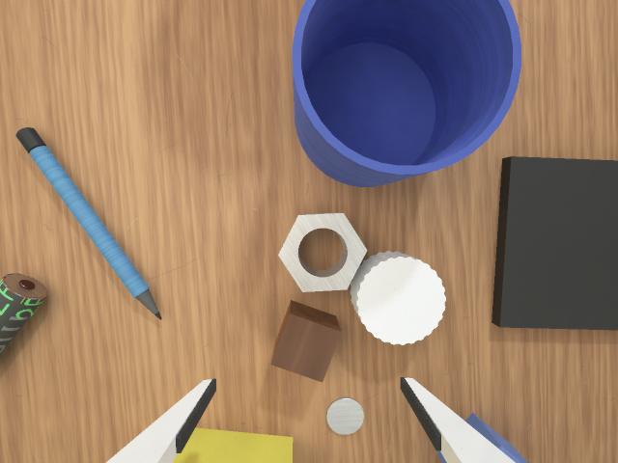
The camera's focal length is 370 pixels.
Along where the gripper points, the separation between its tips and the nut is 4.2 cm.
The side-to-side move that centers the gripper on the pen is 11.4 cm to the left.
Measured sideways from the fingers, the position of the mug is 4.9 cm to the right.
